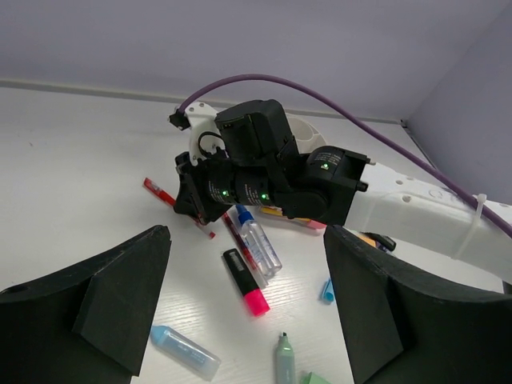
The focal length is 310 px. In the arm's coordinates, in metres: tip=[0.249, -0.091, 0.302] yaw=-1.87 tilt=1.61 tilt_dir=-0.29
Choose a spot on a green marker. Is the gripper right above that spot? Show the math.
Green marker: pixel (285, 359)
Going straight down, the gripper lands at: (172, 369)
Gap right in the picture ≈ 0.139 m
Gap up in the picture ≈ 0.019 m
Picture right, in the arm's axes = (cos(yaw), sin(yaw)) = (cos(-1.87), sin(-1.87)) = (-0.295, -0.956)
Picture up, in the arm's axes = (-sin(yaw), cos(yaw)) = (0.956, -0.295)
Move = gap right × picture right + gap up × picture up = 0.139 × (-0.295, -0.956) + 0.019 × (0.956, -0.295) = (-0.023, -0.138) m
Goal = tip + move = (0.249, -0.091) + (-0.023, -0.138) = (0.226, -0.229) m
Length of the move = √((-0.023)² + (-0.138)²) = 0.140 m
Lined up (within 0.02 m)? 0.140 ≥ 0.02, so no
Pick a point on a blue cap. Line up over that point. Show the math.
Blue cap: pixel (244, 215)
Going straight down, the gripper lands at: (172, 369)
Gap right in the picture ≈ 0.074 m
Gap up in the picture ≈ 0.225 m
Picture right, in the arm's axes = (cos(yaw), sin(yaw)) = (cos(-1.87), sin(-1.87)) = (-0.295, -0.956)
Picture up, in the arm's axes = (-sin(yaw), cos(yaw)) = (0.956, -0.295)
Move = gap right × picture right + gap up × picture up = 0.074 × (-0.295, -0.956) + 0.225 × (0.956, -0.295) = (0.193, -0.137) m
Goal = tip + move = (0.249, -0.091) + (0.193, -0.137) = (0.442, -0.228) m
Length of the move = √(0.193² + (-0.137)²) = 0.237 m
Lined up to begin with (within 0.02 m)? 0.237 ≥ 0.02, so no
